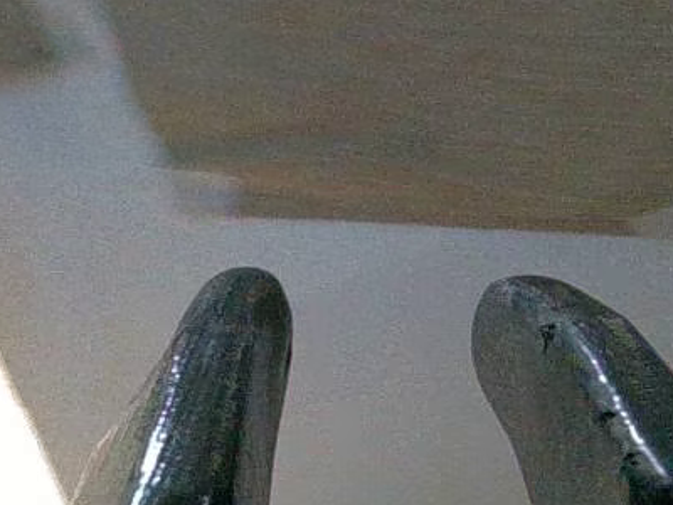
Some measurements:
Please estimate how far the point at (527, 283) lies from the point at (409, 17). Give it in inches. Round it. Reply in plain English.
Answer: ~11 in
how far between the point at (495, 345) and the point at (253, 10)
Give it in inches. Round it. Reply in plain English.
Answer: Just about 12 in.
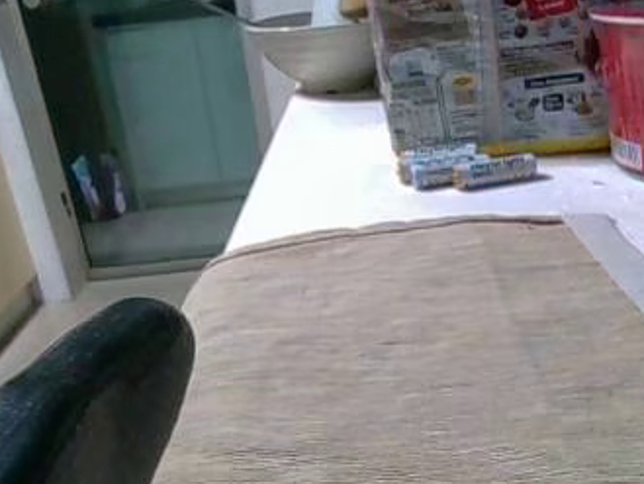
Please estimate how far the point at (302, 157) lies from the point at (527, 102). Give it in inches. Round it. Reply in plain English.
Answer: ~6 in
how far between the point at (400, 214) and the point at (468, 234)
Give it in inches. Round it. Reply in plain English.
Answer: Just about 2 in.
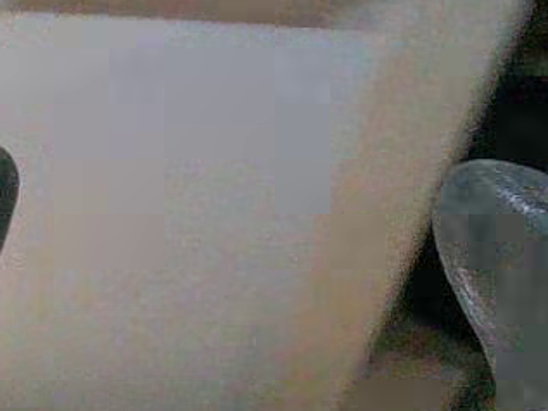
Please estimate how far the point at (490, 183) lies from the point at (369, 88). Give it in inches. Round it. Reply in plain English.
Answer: ~19 in
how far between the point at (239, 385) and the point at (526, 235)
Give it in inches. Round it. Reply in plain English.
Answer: Just about 34 in.
